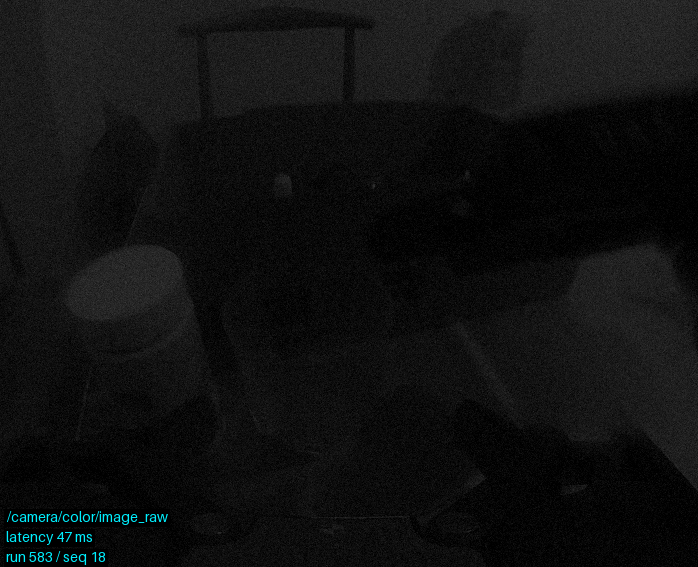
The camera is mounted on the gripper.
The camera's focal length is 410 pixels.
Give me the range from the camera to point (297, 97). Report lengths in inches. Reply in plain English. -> It's 62.4 inches away.
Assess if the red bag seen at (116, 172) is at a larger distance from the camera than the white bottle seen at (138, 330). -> yes
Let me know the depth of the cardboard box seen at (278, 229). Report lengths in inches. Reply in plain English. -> I'd estimate 7.5 inches.
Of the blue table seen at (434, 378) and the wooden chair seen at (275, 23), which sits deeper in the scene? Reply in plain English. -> The wooden chair is the more distant one.
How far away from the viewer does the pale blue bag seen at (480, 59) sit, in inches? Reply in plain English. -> It's about 57.6 inches away.
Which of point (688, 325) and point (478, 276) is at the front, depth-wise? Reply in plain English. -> Point (478, 276) is in front.
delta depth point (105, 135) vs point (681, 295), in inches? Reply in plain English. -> Point (105, 135) sits 26.6 inches further back.
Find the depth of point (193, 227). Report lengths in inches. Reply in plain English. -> Approximately 7.0 inches.
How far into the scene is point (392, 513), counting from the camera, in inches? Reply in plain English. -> Its depth is about 7.0 inches.
